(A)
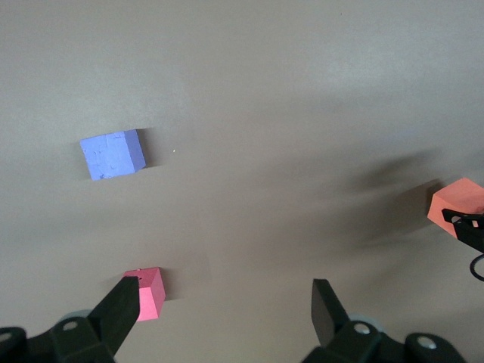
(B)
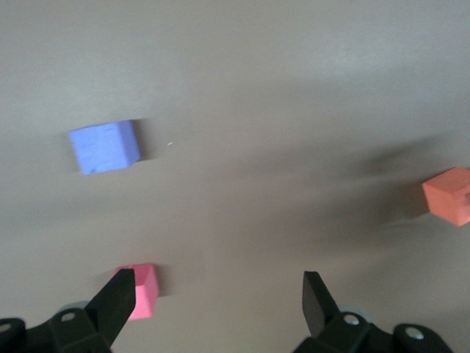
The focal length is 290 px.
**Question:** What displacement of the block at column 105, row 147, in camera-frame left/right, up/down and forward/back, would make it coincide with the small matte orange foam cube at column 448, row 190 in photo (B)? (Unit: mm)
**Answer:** 489 mm right, 58 mm down, 65 mm forward

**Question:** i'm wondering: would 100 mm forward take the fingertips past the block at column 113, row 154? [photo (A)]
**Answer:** no

